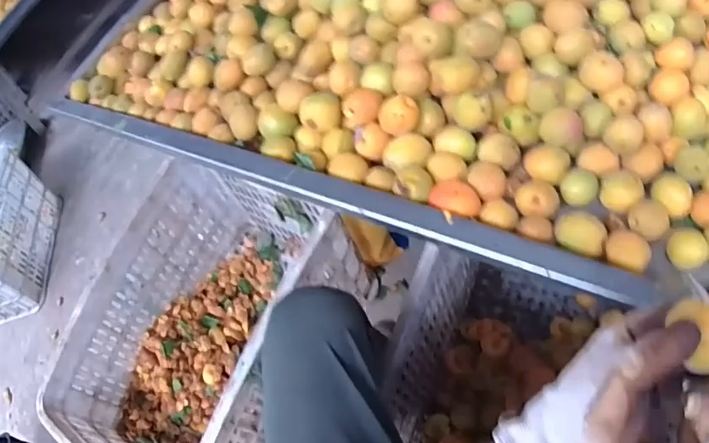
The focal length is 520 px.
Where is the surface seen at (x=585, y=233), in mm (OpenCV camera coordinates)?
(204, 9, 431)

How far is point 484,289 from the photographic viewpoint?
2.935ft

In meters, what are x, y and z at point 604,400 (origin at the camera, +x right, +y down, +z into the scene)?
(0.132, 0.098, 0.247)

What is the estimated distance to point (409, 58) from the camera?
0.535 m

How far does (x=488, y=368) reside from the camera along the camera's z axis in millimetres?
758

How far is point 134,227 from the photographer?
2.756 feet

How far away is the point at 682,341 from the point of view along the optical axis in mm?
226

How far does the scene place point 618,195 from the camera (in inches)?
17.74

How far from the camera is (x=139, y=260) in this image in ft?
2.849

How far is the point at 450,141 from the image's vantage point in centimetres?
52.6

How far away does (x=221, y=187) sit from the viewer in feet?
3.233
